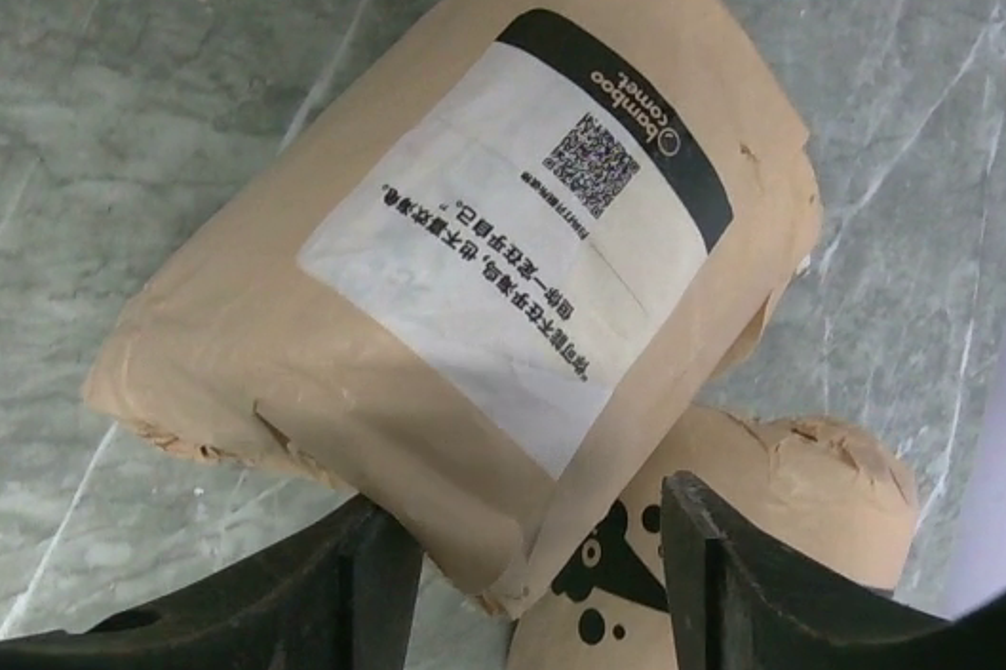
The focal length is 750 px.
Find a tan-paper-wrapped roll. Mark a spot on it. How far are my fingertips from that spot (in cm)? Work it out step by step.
Where the fingertips would meet: pixel (557, 477), depth: about 14.9 cm
Tan-paper-wrapped roll: pixel (455, 313), depth: about 12.5 cm
Ahead = object depth - fingertip depth = 12.5 - 14.9 = -2.4 cm
Right of the fingertips: about -1.7 cm
Down from the fingertips: about -3.0 cm
Total distance = sqrt(ahead^2 + right^2 + down^2) = sqrt((-2.4)^2 + (-1.7)^2 + (-3.0)^2) = 4.2 cm
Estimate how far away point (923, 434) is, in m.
0.410
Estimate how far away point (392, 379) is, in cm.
12.2
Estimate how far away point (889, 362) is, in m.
0.375
